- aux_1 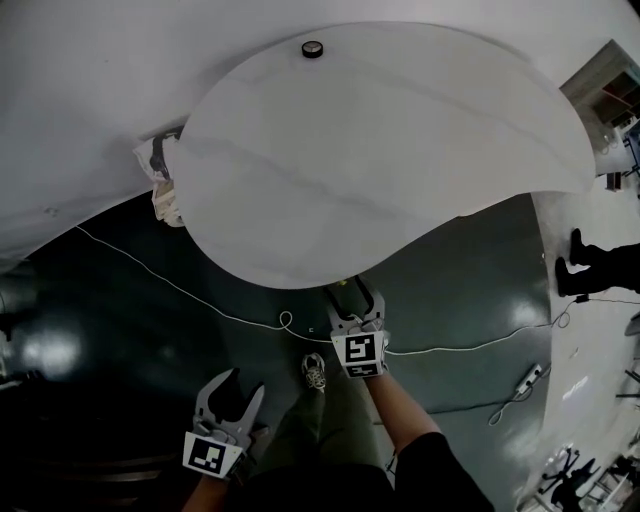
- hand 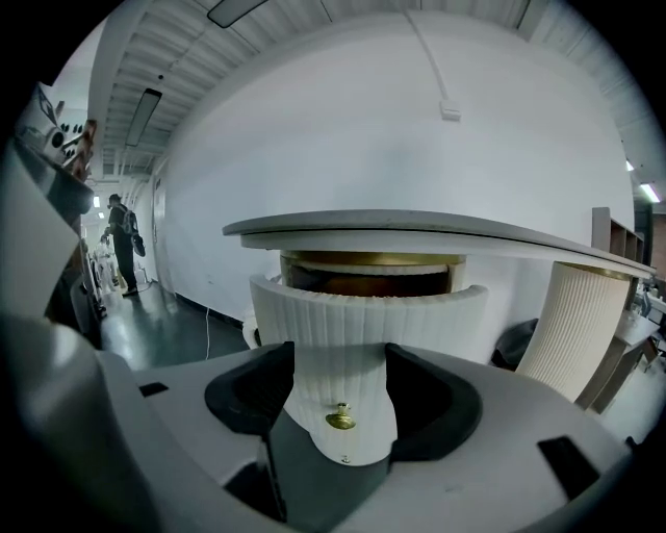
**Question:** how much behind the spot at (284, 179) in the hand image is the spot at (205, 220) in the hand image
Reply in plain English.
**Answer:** The gap is 30 centimeters.

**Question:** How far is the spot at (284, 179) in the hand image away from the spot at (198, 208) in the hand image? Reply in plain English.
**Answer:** About 99 centimeters.

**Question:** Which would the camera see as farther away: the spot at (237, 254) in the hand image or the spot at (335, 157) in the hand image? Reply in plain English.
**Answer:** The spot at (237, 254) in the hand image, by depth.

